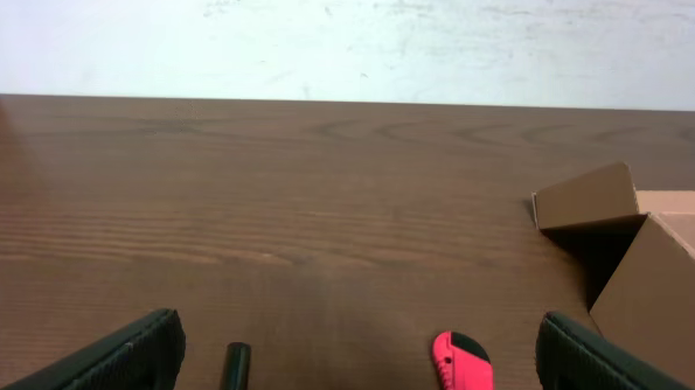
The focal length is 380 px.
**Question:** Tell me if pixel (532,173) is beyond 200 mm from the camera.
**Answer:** Yes.

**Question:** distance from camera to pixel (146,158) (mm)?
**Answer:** 453

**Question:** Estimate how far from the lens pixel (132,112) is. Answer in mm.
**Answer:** 550

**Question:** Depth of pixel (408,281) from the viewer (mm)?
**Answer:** 309

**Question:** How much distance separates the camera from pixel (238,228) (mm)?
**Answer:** 358

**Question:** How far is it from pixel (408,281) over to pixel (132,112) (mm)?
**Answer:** 472

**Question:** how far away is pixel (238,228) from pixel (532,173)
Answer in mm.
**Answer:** 337

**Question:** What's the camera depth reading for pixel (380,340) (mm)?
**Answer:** 267

